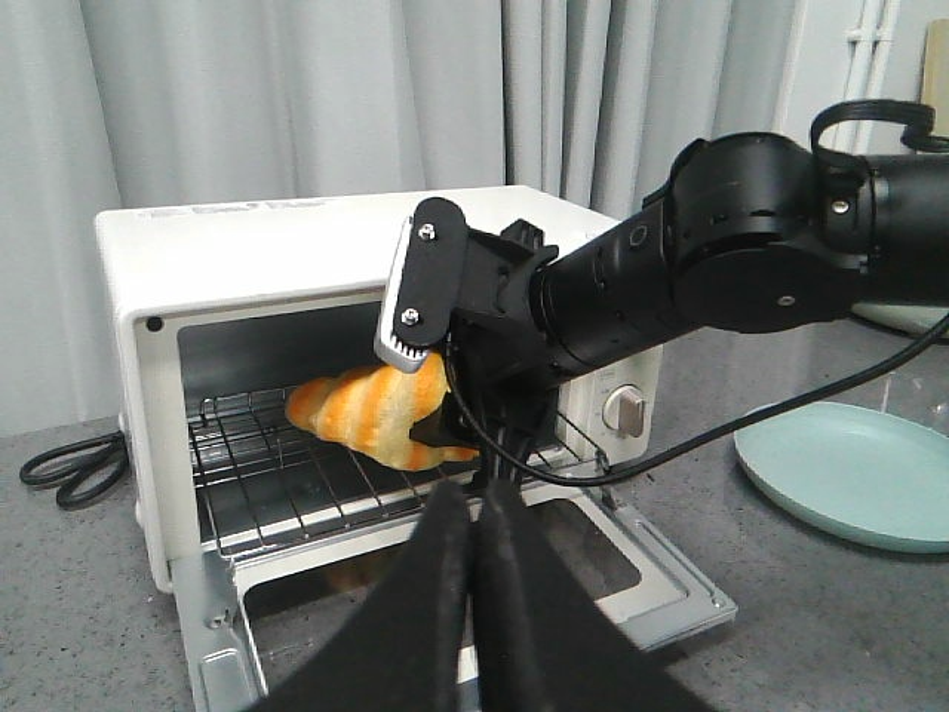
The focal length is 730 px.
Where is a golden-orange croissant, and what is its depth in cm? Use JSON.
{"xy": [364, 408], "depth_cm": 45.7}
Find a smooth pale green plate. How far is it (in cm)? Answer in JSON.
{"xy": [862, 473], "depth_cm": 60.9}
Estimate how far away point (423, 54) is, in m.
0.695
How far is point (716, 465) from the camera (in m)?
0.622
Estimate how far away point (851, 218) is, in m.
0.246
